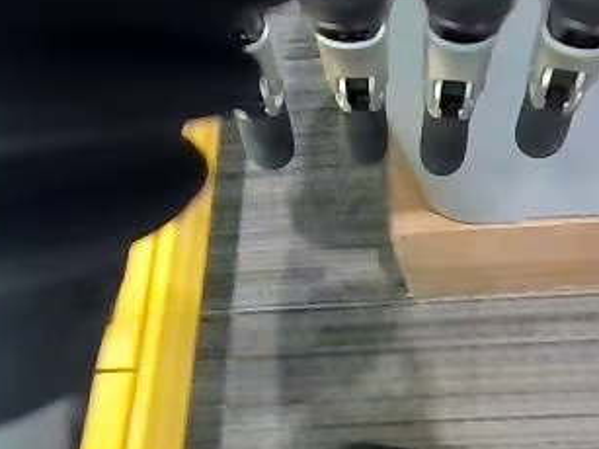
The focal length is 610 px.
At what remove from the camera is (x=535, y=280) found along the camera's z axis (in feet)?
1.82

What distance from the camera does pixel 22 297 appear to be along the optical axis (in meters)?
0.07

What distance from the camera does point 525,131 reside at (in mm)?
191

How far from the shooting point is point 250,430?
0.61 metres

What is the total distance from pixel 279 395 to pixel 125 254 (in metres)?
0.57

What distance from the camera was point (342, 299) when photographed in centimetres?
63.6

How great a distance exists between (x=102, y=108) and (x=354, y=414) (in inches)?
22.64

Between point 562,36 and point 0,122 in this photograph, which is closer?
point 0,122

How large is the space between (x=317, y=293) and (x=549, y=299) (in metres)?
0.24

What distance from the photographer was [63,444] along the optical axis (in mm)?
88

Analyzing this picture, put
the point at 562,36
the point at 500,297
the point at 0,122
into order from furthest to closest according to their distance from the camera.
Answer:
the point at 500,297 → the point at 562,36 → the point at 0,122

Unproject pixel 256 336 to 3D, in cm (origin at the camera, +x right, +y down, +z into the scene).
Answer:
(-4.2, 11.5, 64.1)

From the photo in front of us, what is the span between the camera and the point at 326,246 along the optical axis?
2.159ft

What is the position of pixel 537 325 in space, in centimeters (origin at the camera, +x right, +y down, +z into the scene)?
(23.3, 9.9, 57.9)

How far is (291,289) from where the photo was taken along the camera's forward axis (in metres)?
0.65

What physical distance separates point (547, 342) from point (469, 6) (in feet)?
1.78

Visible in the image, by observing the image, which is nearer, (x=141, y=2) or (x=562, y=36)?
(x=141, y=2)

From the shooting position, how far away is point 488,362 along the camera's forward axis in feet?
1.90

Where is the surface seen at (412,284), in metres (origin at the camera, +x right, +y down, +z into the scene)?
(0.106, 0.056, 0.568)

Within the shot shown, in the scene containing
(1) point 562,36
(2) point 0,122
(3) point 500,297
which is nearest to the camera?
(2) point 0,122

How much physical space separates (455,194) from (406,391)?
27.5cm

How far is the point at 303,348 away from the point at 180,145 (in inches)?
22.54
